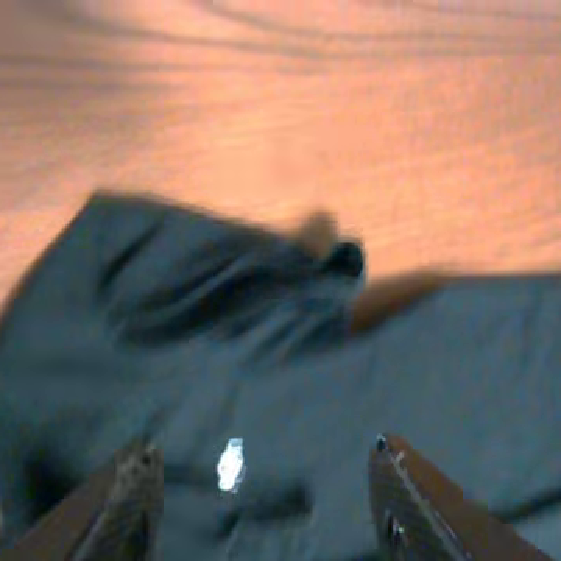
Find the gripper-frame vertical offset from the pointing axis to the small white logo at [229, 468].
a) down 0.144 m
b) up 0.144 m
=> a)
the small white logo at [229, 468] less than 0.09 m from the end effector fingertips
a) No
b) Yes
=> a)
